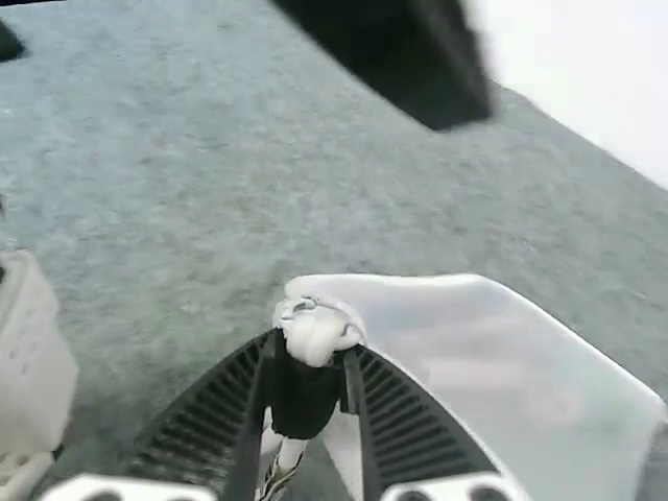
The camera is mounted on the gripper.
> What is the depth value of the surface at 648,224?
about 14.9 inches
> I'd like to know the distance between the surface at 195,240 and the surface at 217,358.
about 3.3 inches
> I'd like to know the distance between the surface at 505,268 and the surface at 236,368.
about 9.7 inches
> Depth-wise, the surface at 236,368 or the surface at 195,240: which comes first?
the surface at 236,368
